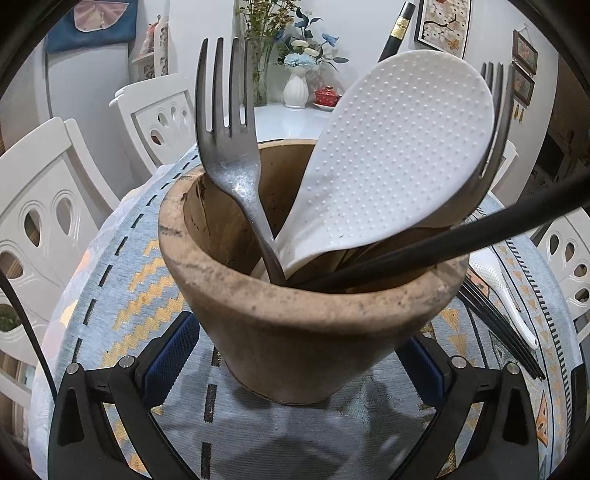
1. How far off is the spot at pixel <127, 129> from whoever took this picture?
That's 0.301 m.
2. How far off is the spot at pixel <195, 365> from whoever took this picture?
That's 0.133 m.
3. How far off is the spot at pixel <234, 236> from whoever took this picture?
That's 0.107 m.
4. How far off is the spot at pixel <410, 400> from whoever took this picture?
That's 0.122 m.
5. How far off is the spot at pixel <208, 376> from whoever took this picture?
That's 0.129 m.
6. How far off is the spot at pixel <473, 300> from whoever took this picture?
That's 0.185 m.
